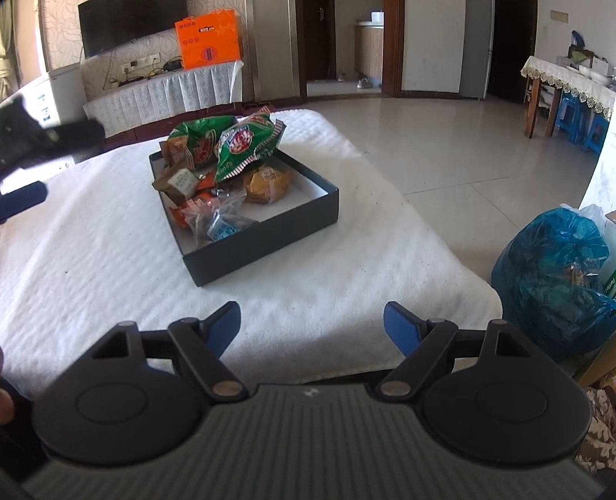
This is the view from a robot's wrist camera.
Q1. What's the distance to the spot at (203, 311) from the camera position?
A1. 0.222m or so.

Q2. What's the distance to the spot at (288, 24) from the camera position?
A2. 1.832m or so.

Q3. What's the distance to the spot at (251, 264) from the camera position?
A3. 0.262m or so.

Q4. What's the distance to the spot at (219, 303) from the camera position?
A4. 0.229m or so.

